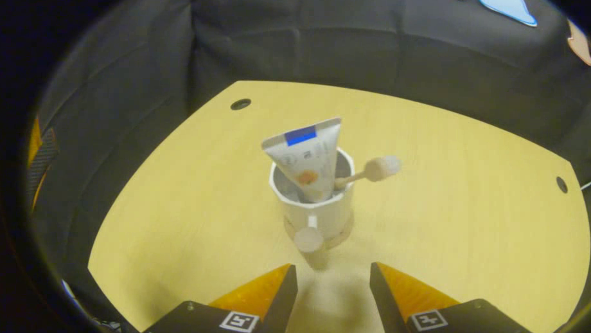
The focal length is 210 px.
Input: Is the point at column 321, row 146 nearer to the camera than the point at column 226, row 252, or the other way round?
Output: The point at column 321, row 146
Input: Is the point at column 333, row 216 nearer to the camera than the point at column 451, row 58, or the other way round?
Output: The point at column 333, row 216
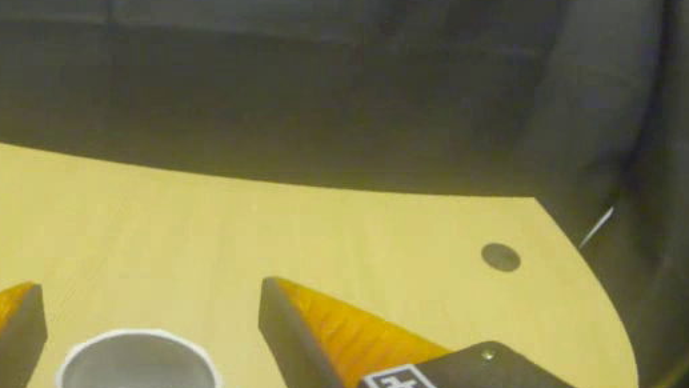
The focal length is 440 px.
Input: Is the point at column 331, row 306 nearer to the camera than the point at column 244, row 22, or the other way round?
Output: The point at column 331, row 306
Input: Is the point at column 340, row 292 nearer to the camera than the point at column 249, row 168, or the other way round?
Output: The point at column 340, row 292
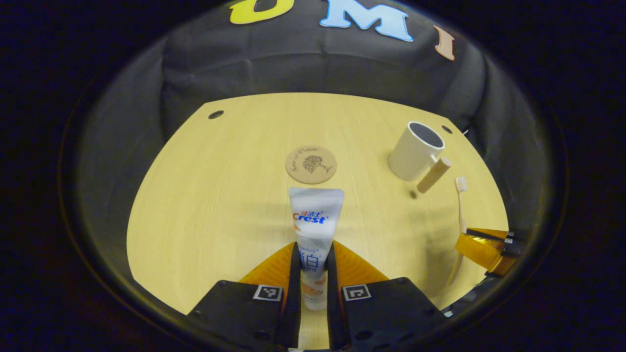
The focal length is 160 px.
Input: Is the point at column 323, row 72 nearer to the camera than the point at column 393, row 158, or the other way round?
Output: The point at column 393, row 158
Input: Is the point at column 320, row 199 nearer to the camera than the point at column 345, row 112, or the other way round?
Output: The point at column 320, row 199
